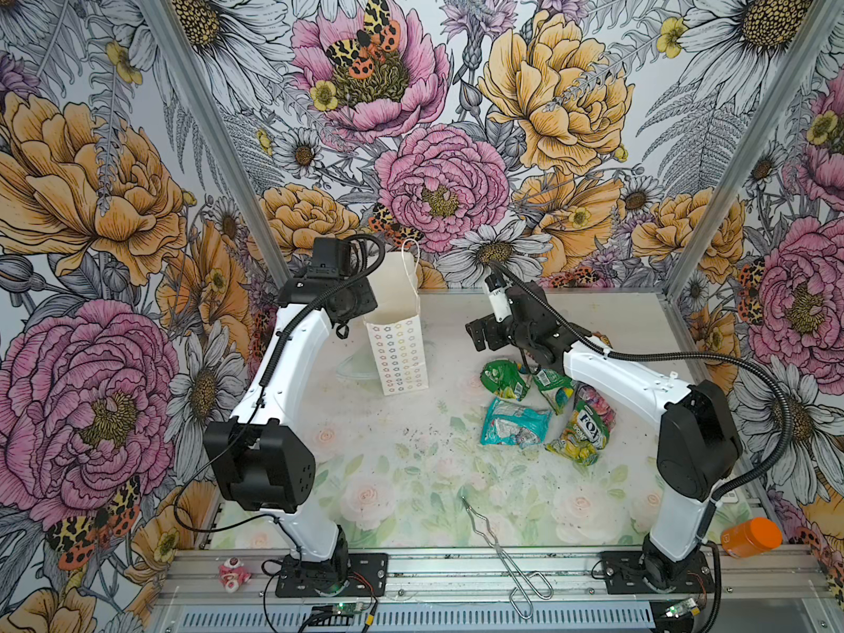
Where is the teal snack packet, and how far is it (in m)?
(506, 423), 0.903 m
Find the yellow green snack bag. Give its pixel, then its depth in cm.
(591, 422), 85.0 cm
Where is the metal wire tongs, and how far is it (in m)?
(522, 579), 0.753 m
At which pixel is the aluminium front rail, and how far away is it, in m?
(446, 578), 0.764 m
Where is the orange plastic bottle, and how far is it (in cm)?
(756, 536), 70.5 cm
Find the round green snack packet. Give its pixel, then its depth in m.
(501, 376), 0.971 m
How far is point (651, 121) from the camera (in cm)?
89.5
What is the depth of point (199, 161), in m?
0.852
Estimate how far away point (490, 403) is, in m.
0.982
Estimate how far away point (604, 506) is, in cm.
83.8
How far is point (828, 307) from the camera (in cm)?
74.5
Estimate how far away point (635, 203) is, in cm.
105.2
